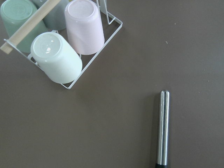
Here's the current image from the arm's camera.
the spot at pixel x=84, y=71 camera distance:
415mm
depth to the spot at pixel x=45, y=118:
391mm
the spot at pixel x=135, y=34 depth (from camera):
441mm
estimated depth of the spot at pixel x=127, y=132:
391mm
distance the cup rack at x=88, y=65 to the spot at pixel x=135, y=34:
154mm
line length the spot at pixel x=84, y=71 to the spot at pixel x=45, y=118:
147mm
direct distance the spot at pixel x=184, y=147–the spot at pixel x=137, y=137:
113mm
Euclidean the spot at pixel x=127, y=132–the spot at pixel x=4, y=34:
410mm
